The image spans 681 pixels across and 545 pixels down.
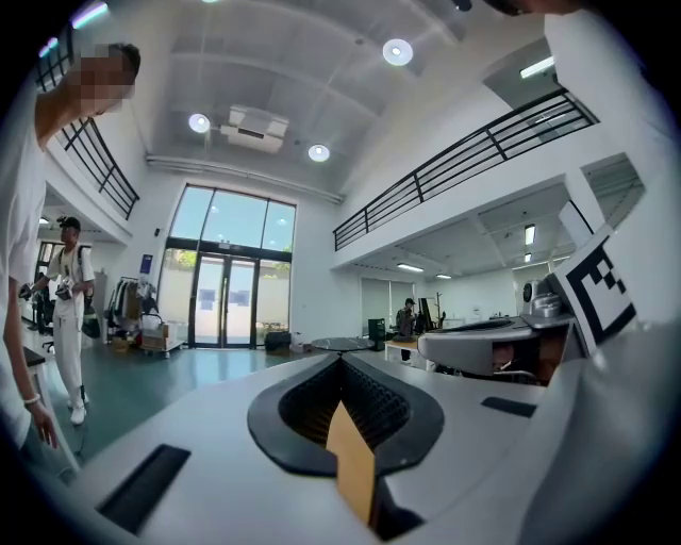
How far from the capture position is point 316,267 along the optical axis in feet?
15.205

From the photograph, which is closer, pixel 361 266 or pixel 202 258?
pixel 202 258

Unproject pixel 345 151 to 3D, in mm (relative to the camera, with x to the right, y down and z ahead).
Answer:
(212, -3809, 4106)

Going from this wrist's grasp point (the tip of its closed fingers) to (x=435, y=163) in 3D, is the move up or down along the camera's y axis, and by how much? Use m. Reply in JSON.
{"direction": "up", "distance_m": 2.080}

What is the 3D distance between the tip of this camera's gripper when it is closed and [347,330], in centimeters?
495.4

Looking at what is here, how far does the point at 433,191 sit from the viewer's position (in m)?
2.322

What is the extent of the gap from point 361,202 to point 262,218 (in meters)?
2.831

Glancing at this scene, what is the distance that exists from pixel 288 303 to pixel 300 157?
4.418 m

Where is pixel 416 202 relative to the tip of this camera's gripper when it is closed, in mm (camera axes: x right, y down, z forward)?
(1411, -1426, 2488)

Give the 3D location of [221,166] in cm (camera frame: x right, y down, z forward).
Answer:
(-301.7, -290.5, 314.0)

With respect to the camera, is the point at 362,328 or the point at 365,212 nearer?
the point at 365,212

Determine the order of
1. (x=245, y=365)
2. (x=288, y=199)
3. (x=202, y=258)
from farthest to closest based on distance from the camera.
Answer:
(x=288, y=199) > (x=202, y=258) > (x=245, y=365)

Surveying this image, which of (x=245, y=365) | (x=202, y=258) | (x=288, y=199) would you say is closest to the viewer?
(x=245, y=365)

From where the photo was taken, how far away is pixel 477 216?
195.7 centimetres

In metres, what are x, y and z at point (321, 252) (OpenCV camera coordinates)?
(-0.492, -0.766, 4.778)

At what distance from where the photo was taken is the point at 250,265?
155.41 inches

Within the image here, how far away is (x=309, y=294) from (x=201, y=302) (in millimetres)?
2769

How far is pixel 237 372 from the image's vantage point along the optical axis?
223.0 cm

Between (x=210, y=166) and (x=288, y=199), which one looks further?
(x=288, y=199)

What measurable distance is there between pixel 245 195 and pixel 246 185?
1.042 feet

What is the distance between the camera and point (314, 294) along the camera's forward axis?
4.473 meters

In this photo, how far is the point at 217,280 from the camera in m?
3.462

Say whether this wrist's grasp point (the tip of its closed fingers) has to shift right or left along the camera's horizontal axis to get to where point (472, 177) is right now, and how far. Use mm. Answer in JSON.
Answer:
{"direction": "right", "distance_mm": 1795}

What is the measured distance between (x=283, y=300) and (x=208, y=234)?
105.60 inches

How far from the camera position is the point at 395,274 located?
20.920 ft

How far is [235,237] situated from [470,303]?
26.620ft

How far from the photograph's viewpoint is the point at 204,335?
3089mm
